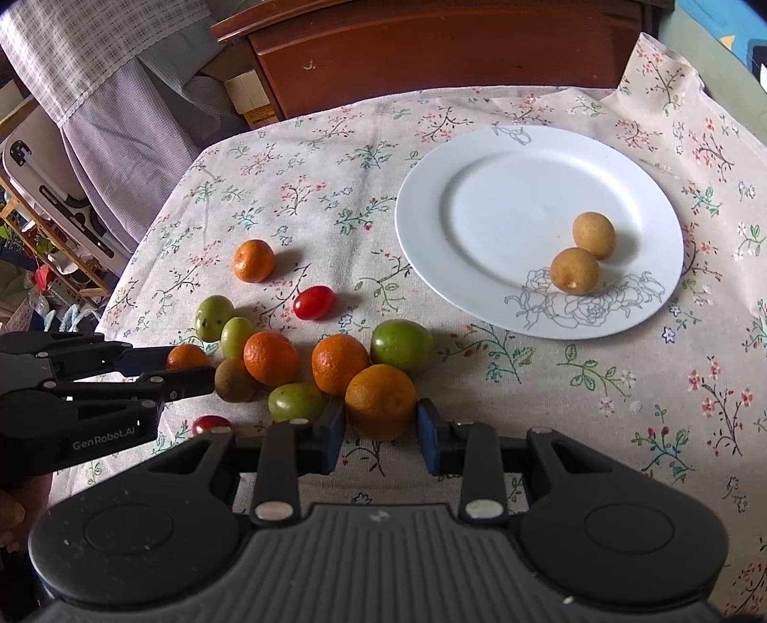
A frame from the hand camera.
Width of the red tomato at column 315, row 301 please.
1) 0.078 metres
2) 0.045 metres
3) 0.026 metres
3
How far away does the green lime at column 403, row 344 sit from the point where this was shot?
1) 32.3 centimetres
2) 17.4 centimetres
2
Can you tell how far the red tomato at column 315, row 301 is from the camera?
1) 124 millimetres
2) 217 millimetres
2
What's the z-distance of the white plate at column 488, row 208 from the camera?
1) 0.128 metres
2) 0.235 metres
2
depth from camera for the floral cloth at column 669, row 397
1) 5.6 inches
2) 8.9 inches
1
